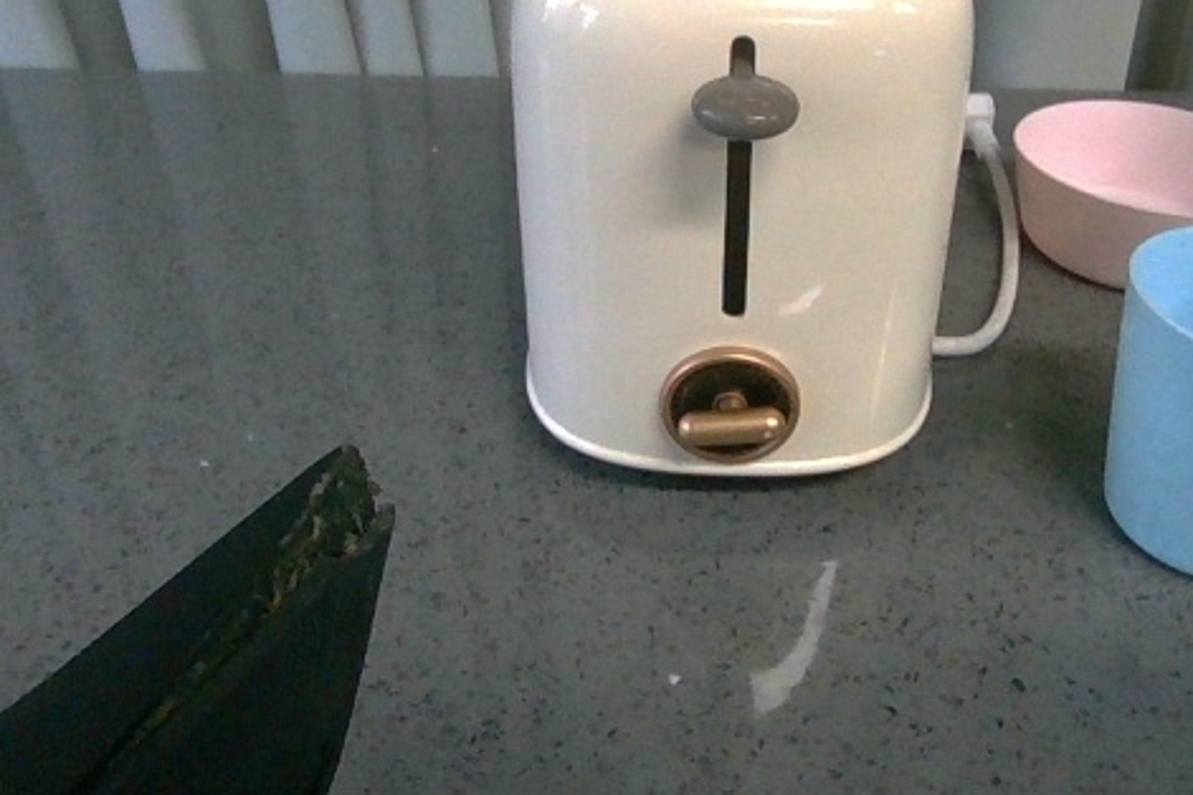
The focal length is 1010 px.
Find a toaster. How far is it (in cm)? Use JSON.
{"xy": [743, 94], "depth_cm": 22.5}
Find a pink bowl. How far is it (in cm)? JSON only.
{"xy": [1113, 175], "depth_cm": 48.9}
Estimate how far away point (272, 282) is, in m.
0.42
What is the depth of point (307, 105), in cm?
59.3
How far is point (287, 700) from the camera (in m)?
0.08
